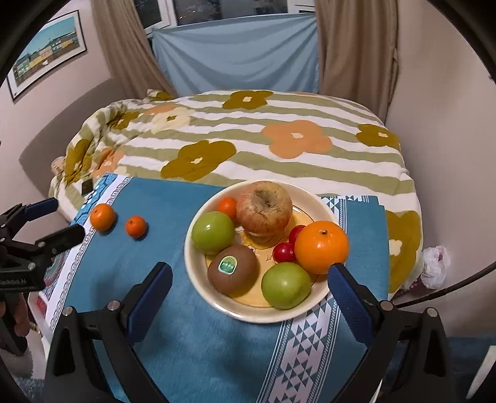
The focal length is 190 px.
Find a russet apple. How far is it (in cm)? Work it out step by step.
Location: (264, 209)
Endpoints: (236, 208), (292, 208)
Size in the image = 292 - 236 = 56 px
Physical size ≈ 6.7 cm
Depth = focal length * physical size / size in the image = 190 * 6.7 / 56 = 22.7 cm
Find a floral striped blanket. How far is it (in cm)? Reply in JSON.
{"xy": [322, 144], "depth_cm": 67.0}
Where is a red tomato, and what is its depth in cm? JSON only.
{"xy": [283, 252], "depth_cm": 21.3}
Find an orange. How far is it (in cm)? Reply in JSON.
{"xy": [321, 245], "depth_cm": 17.6}
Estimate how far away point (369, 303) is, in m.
0.065
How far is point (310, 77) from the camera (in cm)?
109.4
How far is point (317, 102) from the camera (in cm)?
85.3
